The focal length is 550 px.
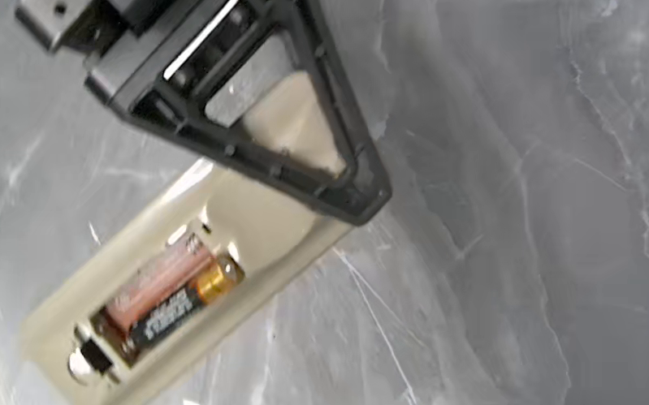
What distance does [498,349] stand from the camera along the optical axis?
1.302 ft

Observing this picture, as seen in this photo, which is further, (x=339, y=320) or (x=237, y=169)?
(x=339, y=320)

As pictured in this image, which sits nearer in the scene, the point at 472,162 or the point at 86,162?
the point at 86,162

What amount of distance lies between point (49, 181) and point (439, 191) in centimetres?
28.2

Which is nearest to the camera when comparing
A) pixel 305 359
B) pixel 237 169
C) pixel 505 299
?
pixel 237 169

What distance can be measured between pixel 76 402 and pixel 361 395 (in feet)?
0.738

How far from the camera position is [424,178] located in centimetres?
42.1

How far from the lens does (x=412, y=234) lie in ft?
1.336

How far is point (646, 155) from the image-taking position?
46.3 centimetres

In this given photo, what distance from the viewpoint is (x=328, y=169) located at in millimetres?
167

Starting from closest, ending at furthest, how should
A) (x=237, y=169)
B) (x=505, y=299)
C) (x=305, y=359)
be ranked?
(x=237, y=169) < (x=305, y=359) < (x=505, y=299)

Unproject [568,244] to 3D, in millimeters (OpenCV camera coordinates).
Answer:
(166, 25, 429)

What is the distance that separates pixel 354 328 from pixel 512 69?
0.234m

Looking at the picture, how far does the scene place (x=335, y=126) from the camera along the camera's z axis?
159mm

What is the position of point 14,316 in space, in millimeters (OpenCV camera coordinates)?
(-204, 71, 336)

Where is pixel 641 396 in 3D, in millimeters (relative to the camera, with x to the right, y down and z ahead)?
(197, 115, 407)

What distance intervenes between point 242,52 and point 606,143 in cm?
38.3

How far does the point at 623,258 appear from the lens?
0.434m

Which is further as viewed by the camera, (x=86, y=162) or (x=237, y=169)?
(x=86, y=162)

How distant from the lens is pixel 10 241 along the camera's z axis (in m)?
0.347

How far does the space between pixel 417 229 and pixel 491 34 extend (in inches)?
6.79

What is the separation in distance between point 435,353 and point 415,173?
11.8cm

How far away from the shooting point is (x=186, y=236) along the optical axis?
0.169m
